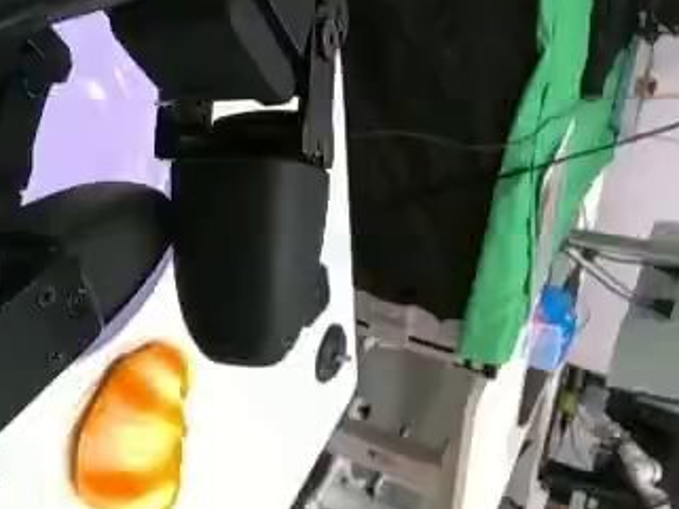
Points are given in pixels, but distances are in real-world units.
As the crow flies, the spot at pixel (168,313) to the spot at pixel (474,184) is 24.0 inches.
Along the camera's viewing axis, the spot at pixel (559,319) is 59.2 inches out.
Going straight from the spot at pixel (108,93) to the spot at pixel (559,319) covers 47.8 inches.
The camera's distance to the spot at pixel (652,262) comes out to 62.4 inches.
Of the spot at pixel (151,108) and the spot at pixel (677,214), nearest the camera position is the spot at pixel (151,108).
